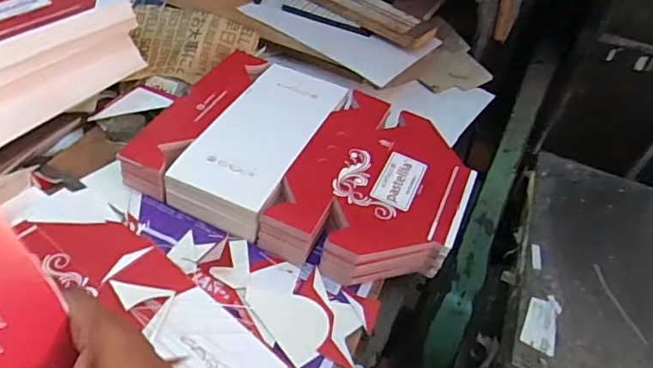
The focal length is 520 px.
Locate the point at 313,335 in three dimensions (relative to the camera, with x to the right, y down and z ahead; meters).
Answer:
(-0.014, 0.156, 0.533)

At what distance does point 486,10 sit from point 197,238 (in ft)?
2.099

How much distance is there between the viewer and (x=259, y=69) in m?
0.758

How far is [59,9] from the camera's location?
700 millimetres

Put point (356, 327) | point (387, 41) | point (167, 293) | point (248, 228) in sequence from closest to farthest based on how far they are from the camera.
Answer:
point (167, 293) → point (356, 327) → point (248, 228) → point (387, 41)

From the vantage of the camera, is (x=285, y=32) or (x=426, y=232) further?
(x=285, y=32)

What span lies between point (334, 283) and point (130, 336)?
0.263 meters

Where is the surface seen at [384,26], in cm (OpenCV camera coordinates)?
(9.1, -25.1, 81.9)

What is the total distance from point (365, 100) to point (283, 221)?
0.253m

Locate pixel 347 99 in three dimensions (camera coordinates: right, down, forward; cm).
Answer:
(2.9, -12.0, 73.0)

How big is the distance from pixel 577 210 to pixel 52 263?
68.3 centimetres

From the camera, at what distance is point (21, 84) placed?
0.645 m

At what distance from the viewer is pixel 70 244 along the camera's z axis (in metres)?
0.533

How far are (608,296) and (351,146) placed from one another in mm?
327

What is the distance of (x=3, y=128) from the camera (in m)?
0.636

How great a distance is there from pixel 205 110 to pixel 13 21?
282 mm

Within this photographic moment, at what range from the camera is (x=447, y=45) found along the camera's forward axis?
92.5cm

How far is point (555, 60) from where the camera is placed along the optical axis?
2.949 ft

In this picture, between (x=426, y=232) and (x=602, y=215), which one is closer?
(x=426, y=232)

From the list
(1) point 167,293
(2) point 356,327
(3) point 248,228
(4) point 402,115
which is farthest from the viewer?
(4) point 402,115

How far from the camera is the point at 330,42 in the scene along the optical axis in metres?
0.853

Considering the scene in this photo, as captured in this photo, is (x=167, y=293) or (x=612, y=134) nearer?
(x=167, y=293)

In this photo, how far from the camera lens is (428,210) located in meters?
0.606
